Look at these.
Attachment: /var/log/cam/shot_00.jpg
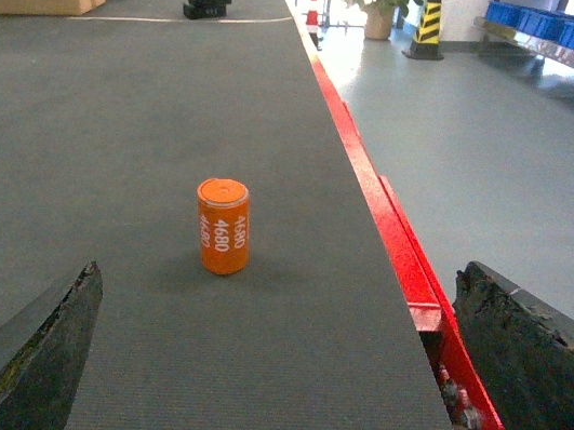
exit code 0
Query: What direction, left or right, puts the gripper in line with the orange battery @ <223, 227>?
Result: left
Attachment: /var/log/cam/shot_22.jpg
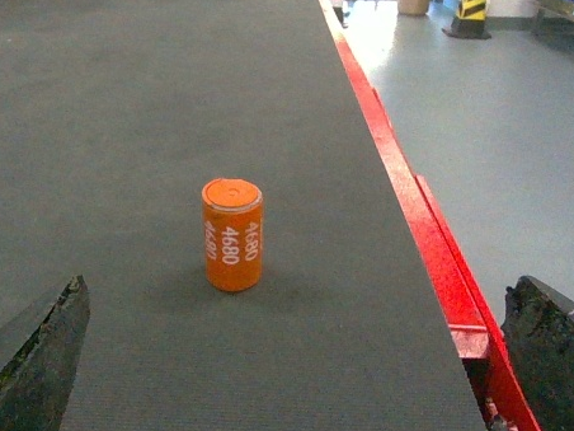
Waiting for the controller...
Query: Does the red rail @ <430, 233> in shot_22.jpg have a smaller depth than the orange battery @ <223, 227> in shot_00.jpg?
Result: no
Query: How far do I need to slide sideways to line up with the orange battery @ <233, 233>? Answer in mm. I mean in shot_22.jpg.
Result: 22 millimetres left
